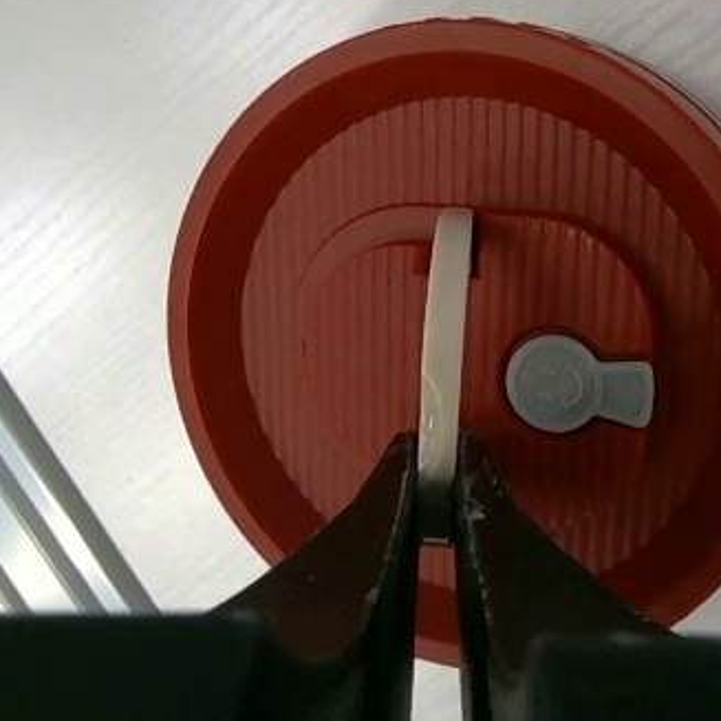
Query: How far is the red lid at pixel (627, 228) beyond where the jaws currently end, along the gripper axis?
Result: 18 mm
Query: Which direction, left or right, aligns the end effector with the red lid?
(A) right
(B) left
Result: A
